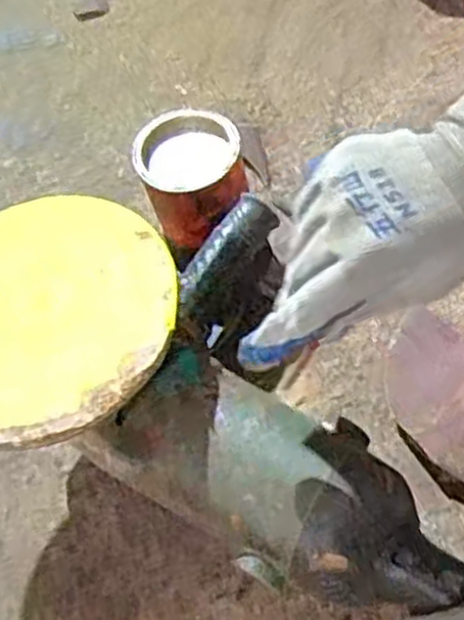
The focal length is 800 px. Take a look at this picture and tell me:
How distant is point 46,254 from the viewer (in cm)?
47.3

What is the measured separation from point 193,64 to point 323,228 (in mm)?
399

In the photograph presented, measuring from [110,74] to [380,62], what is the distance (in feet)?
0.784

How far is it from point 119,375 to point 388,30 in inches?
17.41

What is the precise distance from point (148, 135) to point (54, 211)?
120 millimetres

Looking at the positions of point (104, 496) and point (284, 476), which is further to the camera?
point (104, 496)

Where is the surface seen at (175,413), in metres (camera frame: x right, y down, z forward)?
(-0.030, 0.056, 0.439)

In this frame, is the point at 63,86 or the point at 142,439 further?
the point at 63,86

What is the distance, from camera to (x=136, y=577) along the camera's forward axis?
1.621 ft

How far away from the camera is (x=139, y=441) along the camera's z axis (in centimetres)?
44.5

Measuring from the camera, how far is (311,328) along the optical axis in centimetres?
36.3

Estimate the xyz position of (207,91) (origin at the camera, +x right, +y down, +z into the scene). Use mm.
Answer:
(-19, -187, 686)

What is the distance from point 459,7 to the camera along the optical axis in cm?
69.4

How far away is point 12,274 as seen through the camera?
47.1cm

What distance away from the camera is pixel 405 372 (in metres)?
0.521

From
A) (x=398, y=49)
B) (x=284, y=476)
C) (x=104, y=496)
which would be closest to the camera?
(x=284, y=476)

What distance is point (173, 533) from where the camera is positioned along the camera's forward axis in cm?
50.0

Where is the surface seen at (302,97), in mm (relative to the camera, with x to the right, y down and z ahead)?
(61, -181, 673)

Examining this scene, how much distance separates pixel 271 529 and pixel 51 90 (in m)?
0.463

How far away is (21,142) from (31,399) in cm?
34.2

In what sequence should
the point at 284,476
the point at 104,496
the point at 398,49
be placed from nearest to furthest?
the point at 284,476, the point at 104,496, the point at 398,49

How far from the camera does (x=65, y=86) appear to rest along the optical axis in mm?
720
